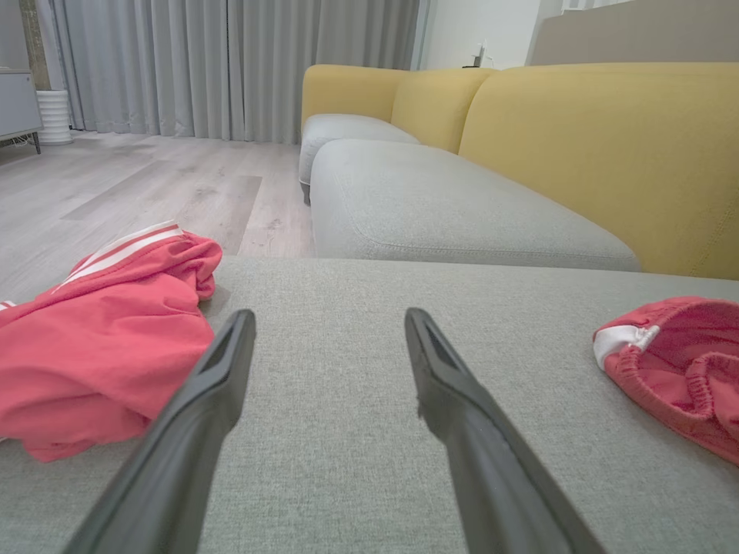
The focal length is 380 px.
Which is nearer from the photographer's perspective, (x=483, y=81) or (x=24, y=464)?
(x=24, y=464)

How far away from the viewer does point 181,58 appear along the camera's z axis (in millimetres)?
3117

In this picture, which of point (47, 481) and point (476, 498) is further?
point (47, 481)

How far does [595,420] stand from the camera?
0.826 feet

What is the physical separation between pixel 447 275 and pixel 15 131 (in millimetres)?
2837

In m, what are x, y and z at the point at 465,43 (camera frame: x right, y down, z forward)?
(0.585, -1.438, 2.405)

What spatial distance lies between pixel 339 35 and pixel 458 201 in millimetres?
3207

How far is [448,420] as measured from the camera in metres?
0.082

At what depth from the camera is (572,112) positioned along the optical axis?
1.028 metres

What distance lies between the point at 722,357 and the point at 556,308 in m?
0.149

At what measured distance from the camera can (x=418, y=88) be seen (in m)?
2.217

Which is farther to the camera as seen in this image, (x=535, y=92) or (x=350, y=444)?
(x=535, y=92)

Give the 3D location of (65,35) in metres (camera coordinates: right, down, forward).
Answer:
(-2.528, -2.038, 2.851)

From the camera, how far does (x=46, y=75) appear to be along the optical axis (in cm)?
245.6

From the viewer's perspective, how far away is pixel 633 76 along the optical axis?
87.8 cm

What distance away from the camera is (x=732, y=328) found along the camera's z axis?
0.268 m

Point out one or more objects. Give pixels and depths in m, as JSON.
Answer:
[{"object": "yellow backrest", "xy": [645, 153], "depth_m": 0.811}]

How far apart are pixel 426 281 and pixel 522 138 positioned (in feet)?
3.331
